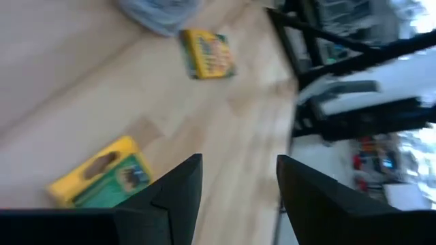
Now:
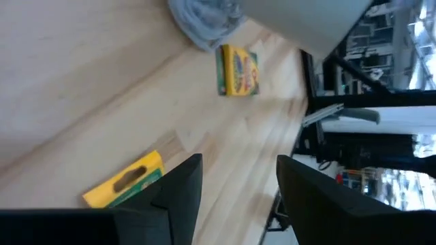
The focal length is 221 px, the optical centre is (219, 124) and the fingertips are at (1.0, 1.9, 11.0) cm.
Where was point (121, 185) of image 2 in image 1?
[91, 173]
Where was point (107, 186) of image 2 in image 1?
[75, 174]
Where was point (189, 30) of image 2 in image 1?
[144, 18]
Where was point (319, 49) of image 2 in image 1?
out of view
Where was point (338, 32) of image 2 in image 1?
out of view
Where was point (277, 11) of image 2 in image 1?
out of view
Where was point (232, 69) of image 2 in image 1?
[199, 52]
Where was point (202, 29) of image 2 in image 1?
[160, 15]
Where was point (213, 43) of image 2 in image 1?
[171, 27]
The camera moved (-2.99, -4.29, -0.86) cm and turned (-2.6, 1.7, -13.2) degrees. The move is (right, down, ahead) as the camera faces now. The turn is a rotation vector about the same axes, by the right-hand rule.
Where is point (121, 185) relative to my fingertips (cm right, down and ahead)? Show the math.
In image 1: (91, 173)
Lens distortion: small
With the camera's turn undone = (91, 173) rotated by (2.6, -1.7, 13.2) degrees = (76, 132)
Disparity in y = 132 − 185 = -53 px
Pixels from centre = 132 − 124 = 8 px
Depth = (focal length × move down − pixels from centre × move ahead) / disparity = (221 × (-4.29) − 8 × (-0.86)) / (-53) = (-948.09 − (-6.88)) / (-53) = -941.21 / (-53) = 17.8 cm
Right of the camera = (x − centre x) × depth / focal length = (121 − 219) × 17.8 / 221 = -7.9 cm
Down from the camera = (y − centre y) × depth / focal length = (185 − 124) × 17.8 / 221 = 4.9 cm
From the fingertips = (right, down, depth) − fingertips = (-7.9, 4.9, 17.8) − (1.0, 1.9, 11.0) = (-8.9, 3.0, 6.8) cm
Between the fingers? no
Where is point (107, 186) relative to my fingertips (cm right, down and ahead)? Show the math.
In image 1: (75, 174)
Lens distortion: small
With the camera's turn undone = (75, 174) rotated by (2.6, -1.7, 13.2) degrees = (60, 129)
Disparity in y = 129 − 186 = -57 px
Pixels from centre = 129 − 124 = 5 px
Depth = (focal length × move down − pixels from centre × move ahead) / disparity = (221 × (-4.29) − 5 × (-0.86)) / (-57) = (-948.09 − (-4.3)) / (-57) = -943.79 / (-57) = 16.6 cm
Right of the camera = (x − centre x) × depth / focal length = (107 − 219) × 16.6 / 221 = -8.4 cm
Down from the camera = (y − centre y) × depth / focal length = (186 − 124) × 16.6 / 221 = 4.7 cm
From the fingertips = (right, down, depth) − fingertips = (-8.4, 4.7, 16.6) − (1.0, 1.9, 11.0) = (-9.4, 2.8, 5.6) cm
Between the fingers? no
